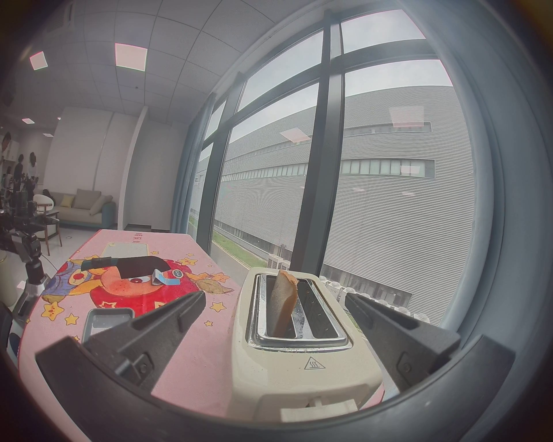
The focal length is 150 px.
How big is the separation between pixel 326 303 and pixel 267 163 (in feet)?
3.056

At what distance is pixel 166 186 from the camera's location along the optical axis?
2946 millimetres

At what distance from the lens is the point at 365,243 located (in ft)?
1.543

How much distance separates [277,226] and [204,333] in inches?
26.31

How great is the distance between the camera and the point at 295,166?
2.565ft

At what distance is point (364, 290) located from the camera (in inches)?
18.04

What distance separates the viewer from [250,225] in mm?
1065

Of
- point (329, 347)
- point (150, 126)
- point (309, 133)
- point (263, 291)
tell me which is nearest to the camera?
point (329, 347)

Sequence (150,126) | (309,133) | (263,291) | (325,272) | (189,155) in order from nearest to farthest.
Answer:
(263,291) → (325,272) → (309,133) → (189,155) → (150,126)

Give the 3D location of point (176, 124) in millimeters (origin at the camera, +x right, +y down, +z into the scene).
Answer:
(-2392, -2312, 2791)

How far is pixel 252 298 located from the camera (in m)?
0.168

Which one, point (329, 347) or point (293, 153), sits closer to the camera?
point (329, 347)

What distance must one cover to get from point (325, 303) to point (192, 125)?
3698 mm

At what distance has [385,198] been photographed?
423mm

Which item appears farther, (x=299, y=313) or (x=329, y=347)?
(x=299, y=313)

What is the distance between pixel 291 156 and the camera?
31.63 inches

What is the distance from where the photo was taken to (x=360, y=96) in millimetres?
480

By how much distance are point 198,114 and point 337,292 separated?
353.6 cm

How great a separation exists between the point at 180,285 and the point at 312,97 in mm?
1087

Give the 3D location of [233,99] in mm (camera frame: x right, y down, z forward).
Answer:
(-576, -1619, 1618)

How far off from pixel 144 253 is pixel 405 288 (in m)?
0.912

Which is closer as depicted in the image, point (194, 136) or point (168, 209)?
point (194, 136)

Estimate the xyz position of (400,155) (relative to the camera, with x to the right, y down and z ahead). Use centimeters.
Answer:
(40.1, -21.2, 37.8)
